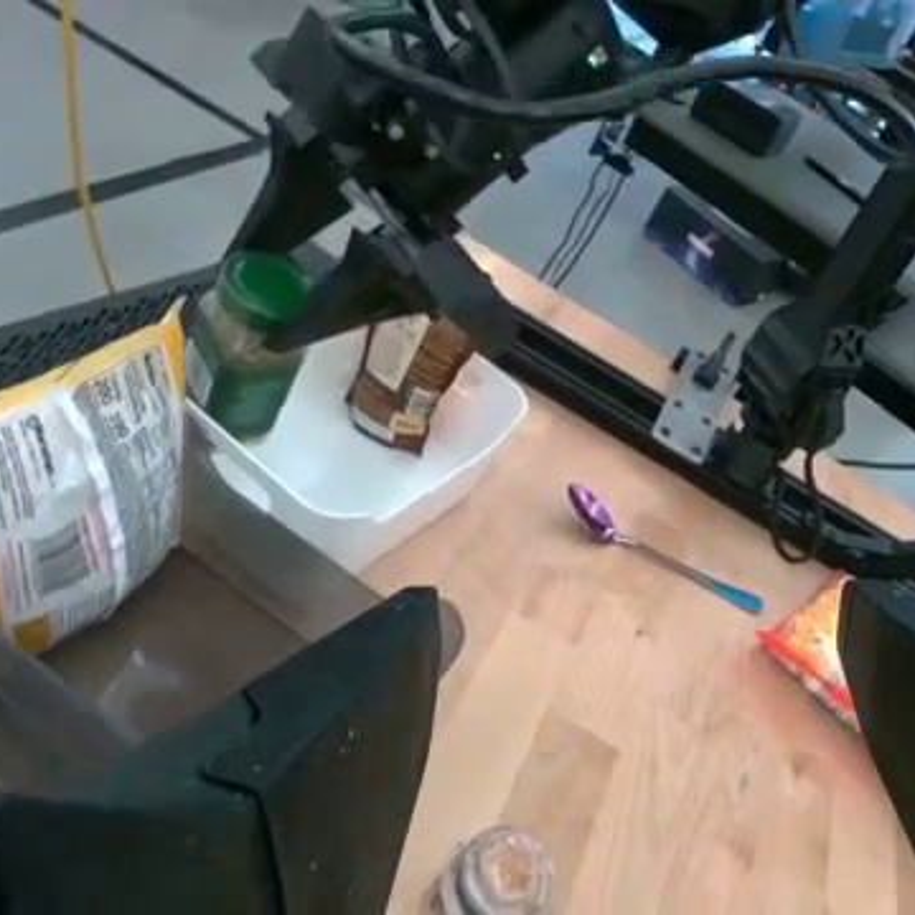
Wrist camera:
30 centimetres forward along the gripper axis — would that still leave it short of the brown bottle seen at (x=405, y=382)? Return a boolean. true
Please say if the brown bottle seen at (x=405, y=382) is on the left or right of the tool. left
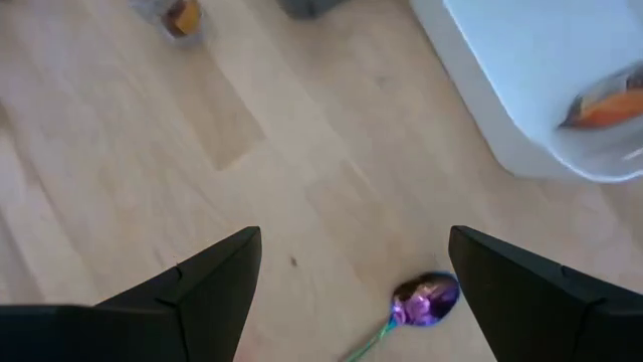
20 centimetres forward along the gripper axis — would that still leave it short of the white tray seen at (x=532, y=80)? Return a boolean. false
Please say if the white tray seen at (x=532, y=80) is on the left or right of the tool. right
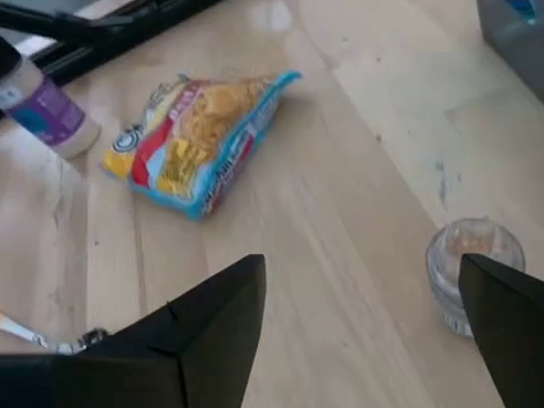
3 centimetres forward along the gripper axis — would that still leave it short of the jar seen at (x=448, y=257)? Return a boolean. true
Please say if the jar seen at (x=448, y=257) is on the left or right of the tool. right
